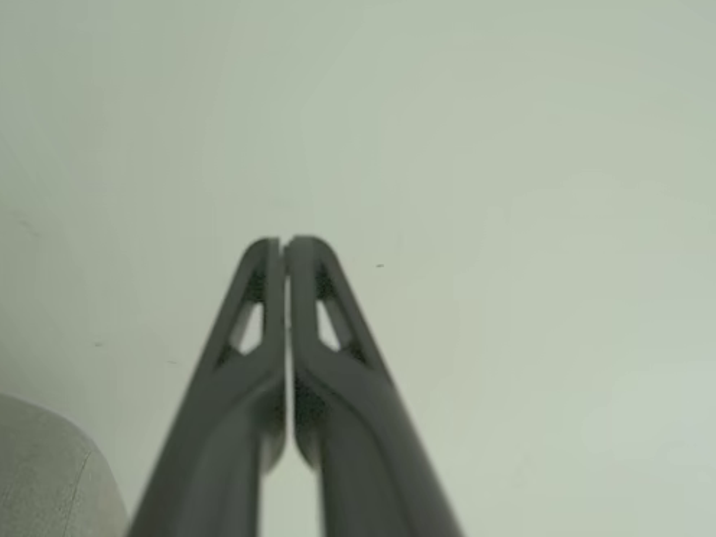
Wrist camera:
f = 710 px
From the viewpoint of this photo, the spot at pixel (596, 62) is 65.8 cm away.
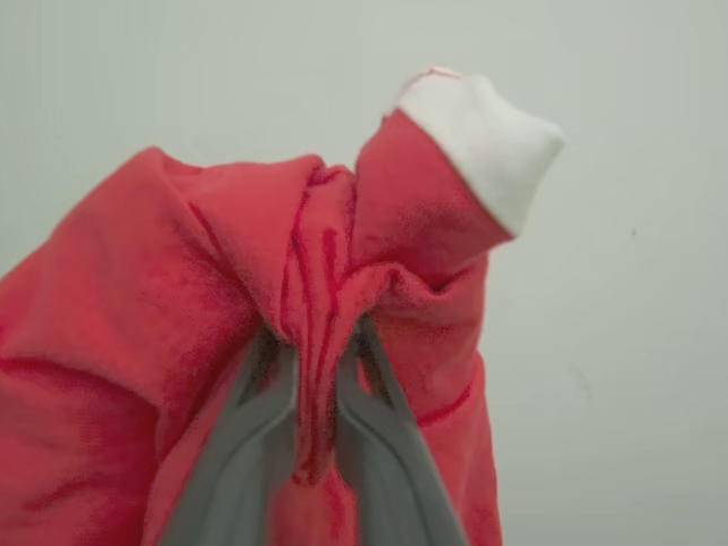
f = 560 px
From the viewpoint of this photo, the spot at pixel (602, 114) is 53.4 cm away.
